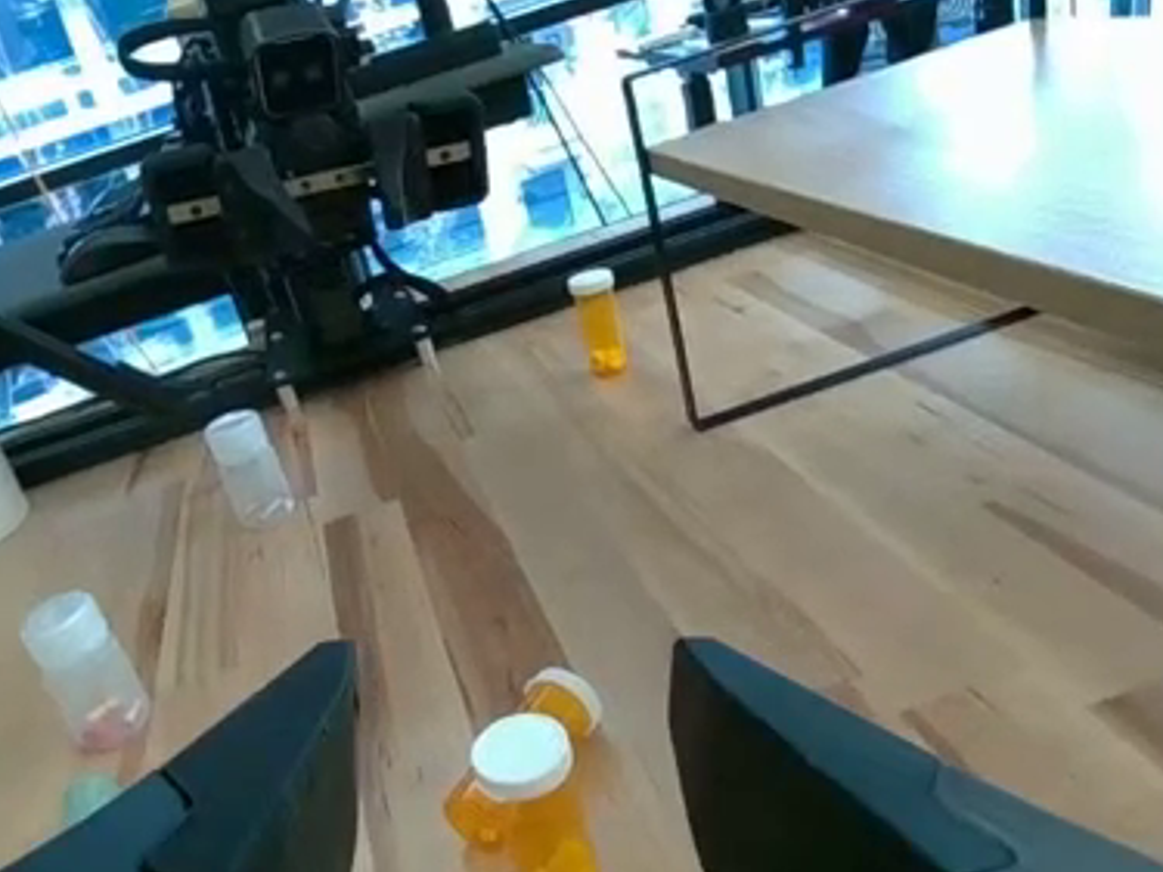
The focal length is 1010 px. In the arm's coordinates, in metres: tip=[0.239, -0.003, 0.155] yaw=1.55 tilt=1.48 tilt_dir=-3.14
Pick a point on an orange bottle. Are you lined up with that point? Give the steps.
Orange bottle: at (522, 752)
Spot straight below the gripper: below the picture
Gap right in the picture ~ -0.019 m
Gap up in the picture ~ 0.122 m
Picture right, in the arm's axes = (cos(yaw), sin(yaw)) = (cos(1.55), sin(1.55)) = (0.021, 1.000)
Picture up, in the arm's axes = (-sin(yaw), cos(yaw)) = (-1.000, 0.021)
Move = gap right * picture right + gap up * picture up = -0.019 * (0.021, 1.000) + 0.122 * (-1.000, 0.021) = (-0.122, -0.016) m
Target = tip + move = (0.239, -0.003) + (-0.122, -0.016) = (0.117, -0.019) m
Length of the move = sqrt((-0.122)**2 + (-0.016)**2) = 0.123 m
Lined up (within 0.02 m)? 0.123 >= 0.02, so no
